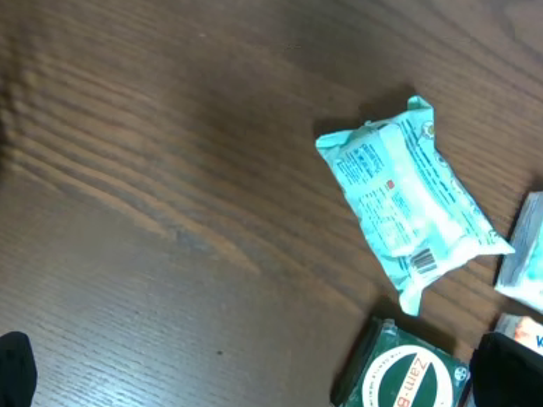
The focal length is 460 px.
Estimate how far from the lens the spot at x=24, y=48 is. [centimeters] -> 29.2 centimeters.
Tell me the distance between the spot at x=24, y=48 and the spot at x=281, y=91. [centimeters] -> 17.4 centimeters.
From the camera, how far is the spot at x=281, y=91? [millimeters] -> 313 millimeters.
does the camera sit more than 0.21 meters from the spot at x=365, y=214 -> Yep.
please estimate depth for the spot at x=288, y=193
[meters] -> 0.304 meters.
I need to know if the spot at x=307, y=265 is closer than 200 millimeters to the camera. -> Nope.
